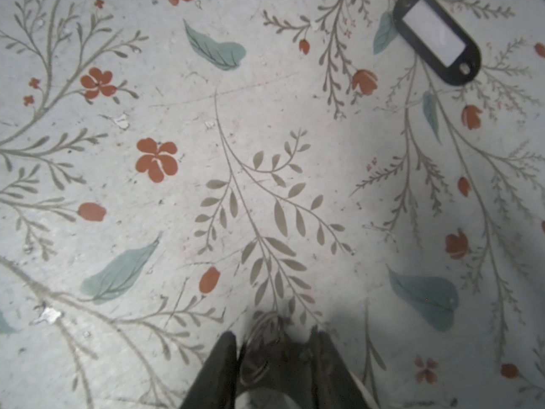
how far is it point <247, 356> to the black tag at <437, 38>
I need it in inches. Digits only. 6.0
Along the viewing direction, how far away is point <233, 35> (inches)? Digits only. 4.6
Measure the straight-line distance from point <389, 32> to point <53, 379>. I need it in inches. Digits only. 7.3
